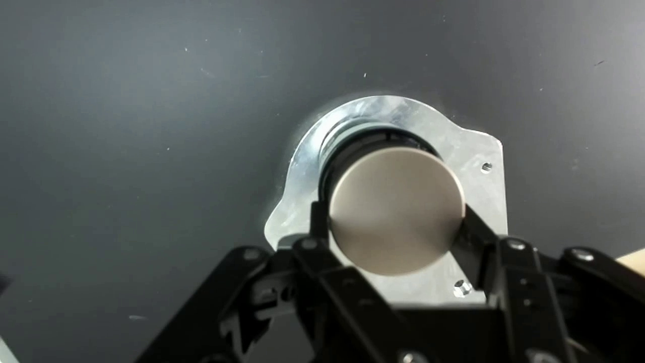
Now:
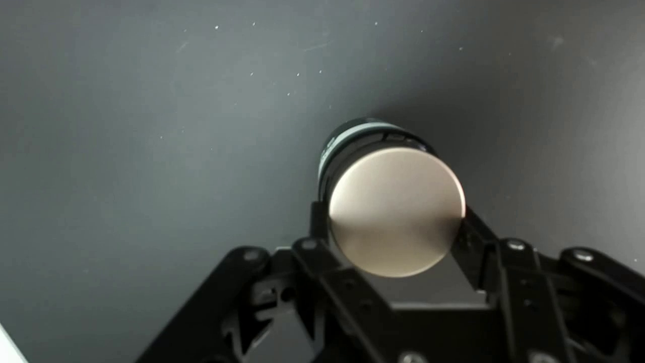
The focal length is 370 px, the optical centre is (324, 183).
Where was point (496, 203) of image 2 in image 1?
out of view
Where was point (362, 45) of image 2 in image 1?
out of view
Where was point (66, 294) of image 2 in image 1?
out of view
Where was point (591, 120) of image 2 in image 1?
out of view
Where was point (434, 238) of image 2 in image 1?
moved
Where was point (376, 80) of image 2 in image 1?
out of view
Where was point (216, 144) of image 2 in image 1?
out of view
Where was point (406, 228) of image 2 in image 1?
moved
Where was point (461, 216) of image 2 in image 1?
on the gripper
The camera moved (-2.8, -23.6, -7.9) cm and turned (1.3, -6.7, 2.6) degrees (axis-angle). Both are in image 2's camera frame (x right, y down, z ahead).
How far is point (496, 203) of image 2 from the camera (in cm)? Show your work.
Same point in image 1: out of view, so can't triangulate
Estimated depth: about 31.4 cm
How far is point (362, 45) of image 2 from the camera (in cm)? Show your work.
Same point in image 1: out of view, so can't triangulate
Estimated depth: about 29.4 cm
